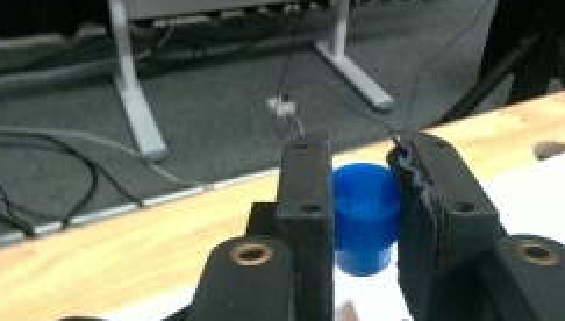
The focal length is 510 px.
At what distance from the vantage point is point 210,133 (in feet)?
4.863

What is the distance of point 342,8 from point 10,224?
3.874ft

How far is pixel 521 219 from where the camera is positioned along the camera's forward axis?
0.349 meters

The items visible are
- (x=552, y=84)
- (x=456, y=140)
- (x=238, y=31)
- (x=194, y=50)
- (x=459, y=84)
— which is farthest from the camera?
(x=238, y=31)

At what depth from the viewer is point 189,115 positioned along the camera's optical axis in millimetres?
1562

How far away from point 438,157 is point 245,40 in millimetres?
1963

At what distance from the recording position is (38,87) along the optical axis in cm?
167.9

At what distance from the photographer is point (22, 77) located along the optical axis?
5.642 ft

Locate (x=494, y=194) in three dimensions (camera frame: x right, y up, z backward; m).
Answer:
(0.160, -0.025, -0.370)

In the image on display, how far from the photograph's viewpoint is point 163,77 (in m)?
1.743

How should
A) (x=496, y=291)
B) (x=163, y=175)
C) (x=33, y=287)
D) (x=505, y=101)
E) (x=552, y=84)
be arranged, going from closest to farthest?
1. (x=496, y=291)
2. (x=33, y=287)
3. (x=163, y=175)
4. (x=552, y=84)
5. (x=505, y=101)

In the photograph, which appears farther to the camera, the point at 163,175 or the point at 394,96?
the point at 394,96

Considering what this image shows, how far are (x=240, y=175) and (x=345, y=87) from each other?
0.577m

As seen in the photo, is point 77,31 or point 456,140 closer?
point 456,140

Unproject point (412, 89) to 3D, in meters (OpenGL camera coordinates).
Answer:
(0.450, 0.244, -1.709)

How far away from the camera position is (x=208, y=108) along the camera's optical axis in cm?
159.7

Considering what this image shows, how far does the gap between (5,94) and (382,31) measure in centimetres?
141.4

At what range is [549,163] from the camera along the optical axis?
40.2cm

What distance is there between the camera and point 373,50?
1946 millimetres

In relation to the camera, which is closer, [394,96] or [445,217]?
[445,217]

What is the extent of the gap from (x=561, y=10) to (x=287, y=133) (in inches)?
32.64

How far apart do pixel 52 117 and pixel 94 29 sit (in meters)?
0.575

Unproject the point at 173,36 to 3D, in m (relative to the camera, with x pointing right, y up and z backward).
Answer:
(-0.420, 0.484, -1.983)
